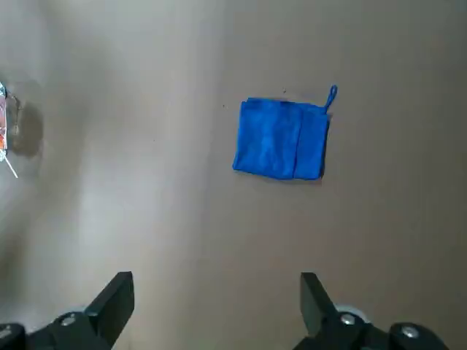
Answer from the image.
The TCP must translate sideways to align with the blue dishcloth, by 3.9 inches to the right.
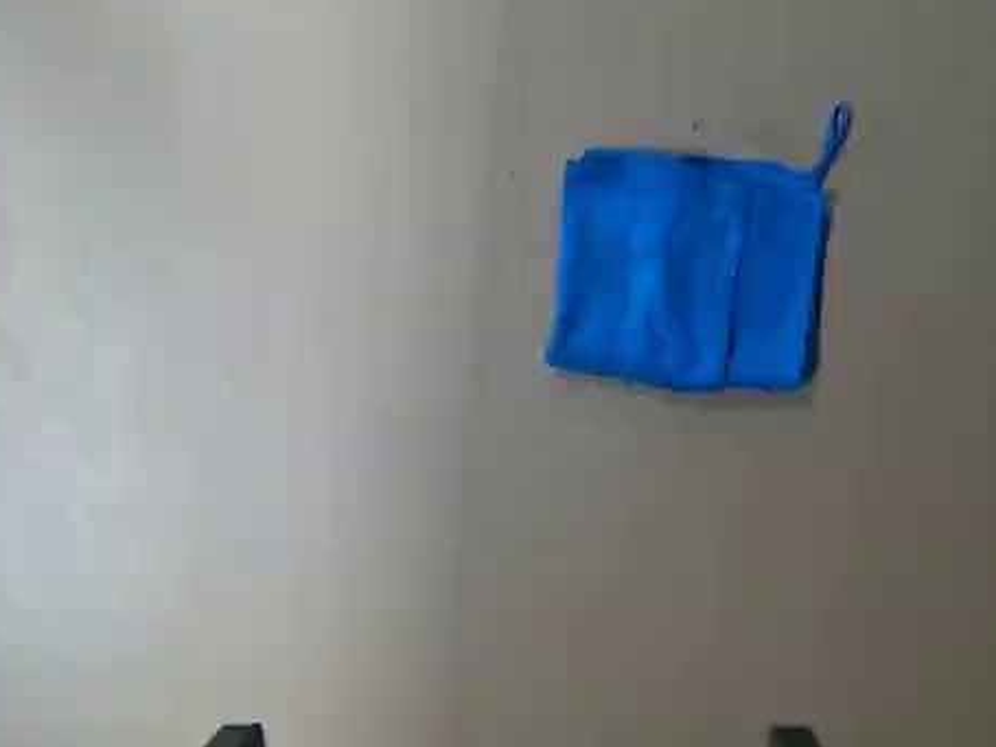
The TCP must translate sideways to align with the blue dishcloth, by 3.4 inches to the right.
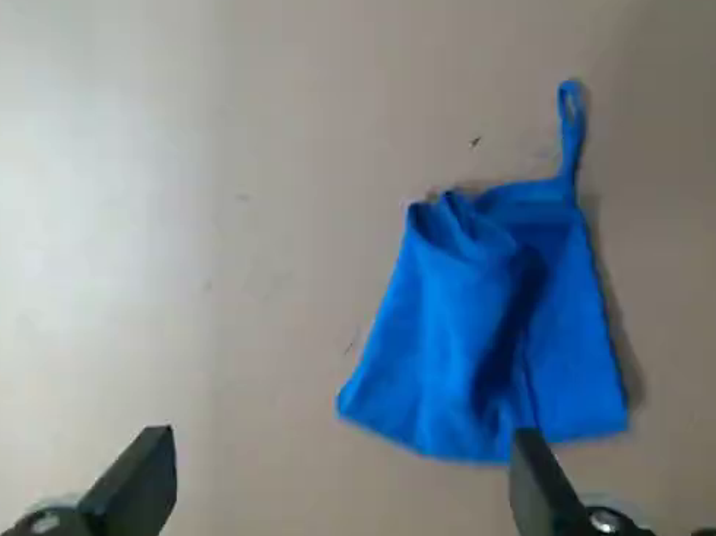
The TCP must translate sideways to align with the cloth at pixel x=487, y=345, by 2.7 inches to the right.
